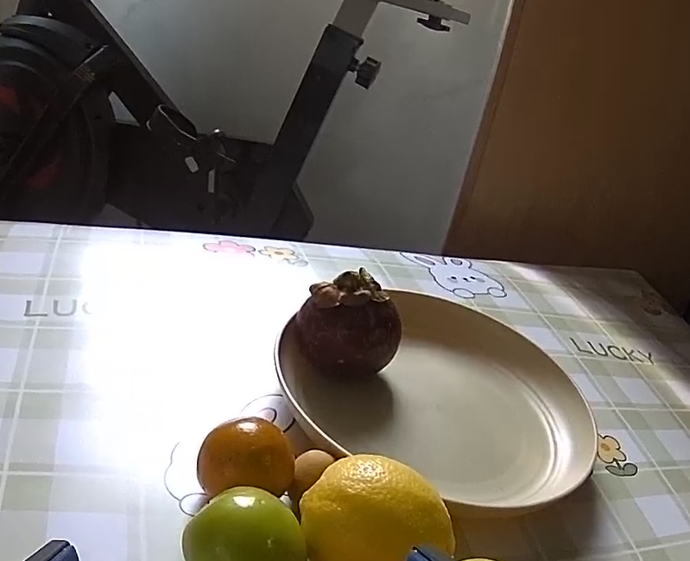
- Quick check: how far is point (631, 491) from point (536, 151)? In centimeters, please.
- Roughly 42.8 cm.
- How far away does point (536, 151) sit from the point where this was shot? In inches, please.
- Roughly 26.8 in.
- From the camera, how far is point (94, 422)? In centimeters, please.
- Roughly 29.0 cm.
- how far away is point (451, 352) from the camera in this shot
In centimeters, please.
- Roughly 41.7 cm.
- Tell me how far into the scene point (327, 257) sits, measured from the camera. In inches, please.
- Roughly 20.3 in.
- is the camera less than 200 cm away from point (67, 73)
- Yep.
